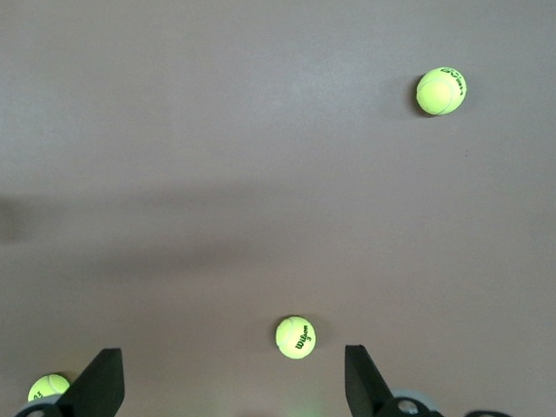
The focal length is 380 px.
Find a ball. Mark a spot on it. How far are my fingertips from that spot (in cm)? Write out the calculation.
Where the fingertips would meet: pixel (234, 352), depth: about 16.4 cm
Ball: pixel (442, 89), depth: about 52.5 cm
Forward = object depth - fingertip depth = 52.5 - 16.4 = 36.1 cm
Right of the fingertips: about 26.8 cm
Down from the fingertips: about -23.6 cm
Distance = sqrt(forward^2 + right^2 + down^2) = sqrt(36.1^2 + 26.8^2 + (-23.6)^2) = 50.8 cm
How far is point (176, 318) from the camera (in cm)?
67.7
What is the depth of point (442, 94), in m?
0.528
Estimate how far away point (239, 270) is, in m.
0.654
